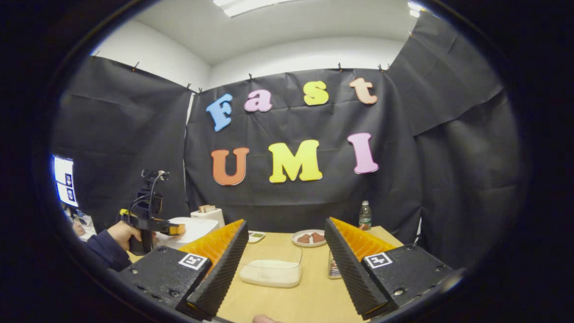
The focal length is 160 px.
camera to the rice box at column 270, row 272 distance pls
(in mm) Depth: 383 millimeters.
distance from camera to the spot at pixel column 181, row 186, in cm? Approximately 104.2 centimeters.
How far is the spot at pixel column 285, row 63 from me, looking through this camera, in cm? 165.4 centimeters or so.
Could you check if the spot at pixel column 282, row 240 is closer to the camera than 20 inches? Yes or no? No.
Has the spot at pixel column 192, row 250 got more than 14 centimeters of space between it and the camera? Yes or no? No.
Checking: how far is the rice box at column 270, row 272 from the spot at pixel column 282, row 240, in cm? Somewhere around 37.7 centimeters.
